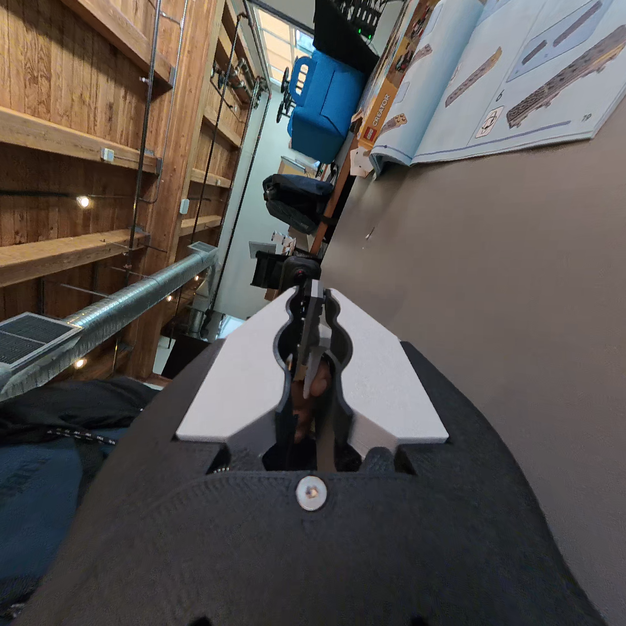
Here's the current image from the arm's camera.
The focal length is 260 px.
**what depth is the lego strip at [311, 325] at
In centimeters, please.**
14.7 cm

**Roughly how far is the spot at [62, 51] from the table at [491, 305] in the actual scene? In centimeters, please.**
431.4 cm

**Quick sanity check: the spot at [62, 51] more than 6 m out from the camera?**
No

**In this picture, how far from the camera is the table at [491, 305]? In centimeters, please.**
12.1 cm

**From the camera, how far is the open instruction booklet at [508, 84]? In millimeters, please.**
163 mm

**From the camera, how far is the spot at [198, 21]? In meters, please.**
3.645 m

